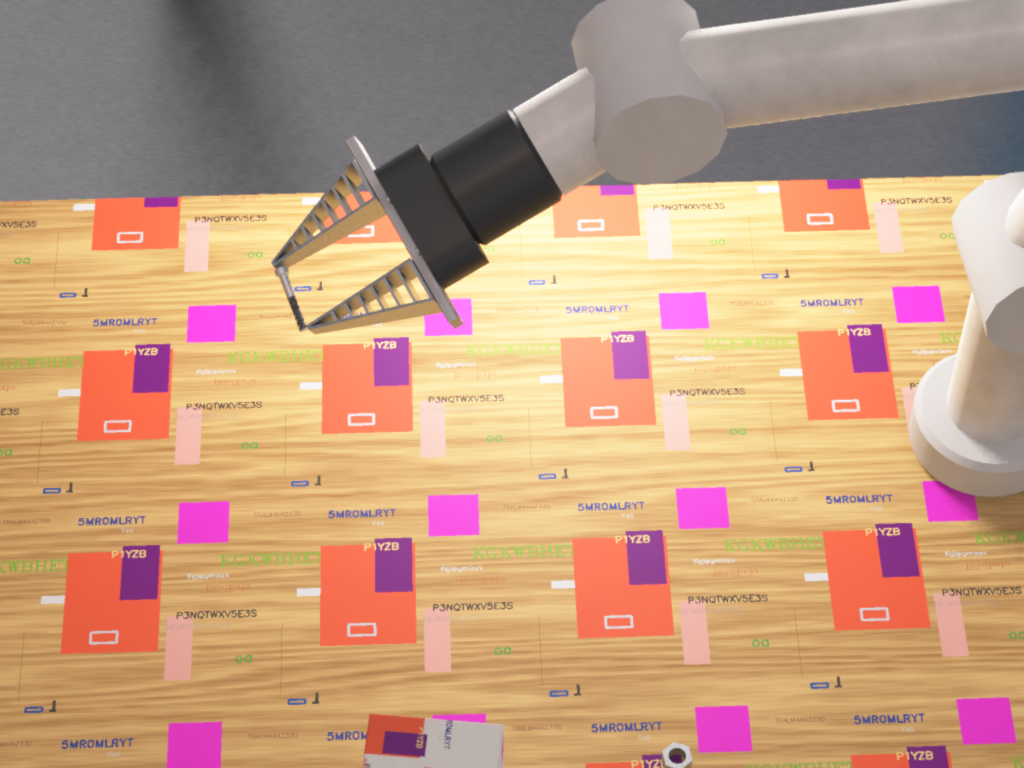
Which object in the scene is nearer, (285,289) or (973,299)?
(285,289)

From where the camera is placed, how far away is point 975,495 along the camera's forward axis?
1.623m

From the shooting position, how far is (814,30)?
137.6 centimetres

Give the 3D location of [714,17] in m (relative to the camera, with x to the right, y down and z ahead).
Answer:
(0.245, -0.443, 3.116)

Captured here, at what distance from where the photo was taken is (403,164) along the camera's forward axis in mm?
1414

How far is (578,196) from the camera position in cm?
177.1

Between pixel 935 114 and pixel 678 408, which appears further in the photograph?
pixel 935 114

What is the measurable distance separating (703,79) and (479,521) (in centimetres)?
36.2

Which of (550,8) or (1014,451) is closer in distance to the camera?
(1014,451)

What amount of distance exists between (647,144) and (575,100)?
0.046 meters

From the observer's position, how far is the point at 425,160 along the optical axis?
1412mm

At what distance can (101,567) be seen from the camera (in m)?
1.595

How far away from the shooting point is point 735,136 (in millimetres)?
3004

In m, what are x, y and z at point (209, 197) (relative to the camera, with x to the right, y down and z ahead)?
(-0.208, -0.128, 1.770)

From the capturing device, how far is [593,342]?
5.570 ft

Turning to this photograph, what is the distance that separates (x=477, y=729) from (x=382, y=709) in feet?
0.871

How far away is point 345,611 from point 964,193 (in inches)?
20.94
